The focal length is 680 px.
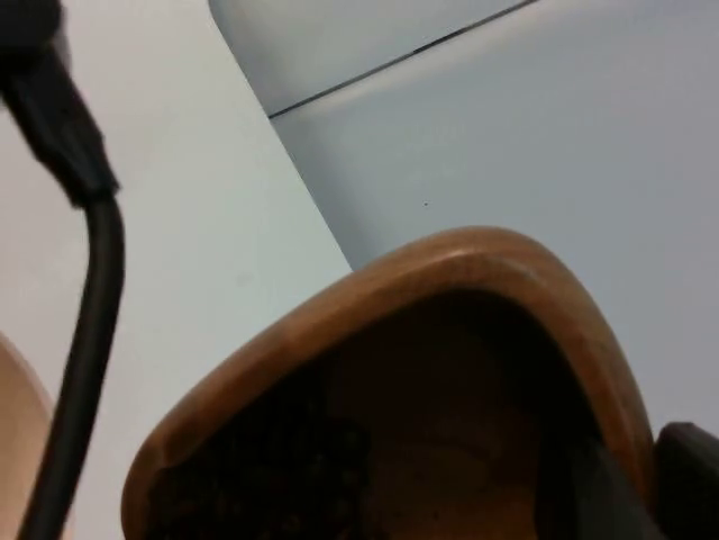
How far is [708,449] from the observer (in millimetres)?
106

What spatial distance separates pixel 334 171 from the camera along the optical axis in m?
0.579

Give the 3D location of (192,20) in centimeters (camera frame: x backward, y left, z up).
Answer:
(-49.0, 11.7, 19.1)

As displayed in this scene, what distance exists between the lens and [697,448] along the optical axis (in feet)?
0.351

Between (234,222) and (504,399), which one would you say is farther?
(234,222)

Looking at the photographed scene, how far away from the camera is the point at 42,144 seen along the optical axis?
0.092 m

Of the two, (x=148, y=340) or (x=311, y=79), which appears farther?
(x=311, y=79)

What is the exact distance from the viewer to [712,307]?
496mm

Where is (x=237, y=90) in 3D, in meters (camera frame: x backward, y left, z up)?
(-0.513, 0.090, 0.149)

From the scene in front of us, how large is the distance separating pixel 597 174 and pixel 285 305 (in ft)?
0.793

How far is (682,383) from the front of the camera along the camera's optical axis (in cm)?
54.2

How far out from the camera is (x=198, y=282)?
1.494 feet

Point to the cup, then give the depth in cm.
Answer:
(448, 338), 11.9 cm

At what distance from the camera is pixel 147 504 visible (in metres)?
0.111

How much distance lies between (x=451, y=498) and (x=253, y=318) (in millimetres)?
370

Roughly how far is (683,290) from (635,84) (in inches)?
6.16

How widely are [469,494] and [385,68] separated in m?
0.425

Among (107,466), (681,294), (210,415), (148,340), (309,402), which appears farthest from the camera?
(681,294)
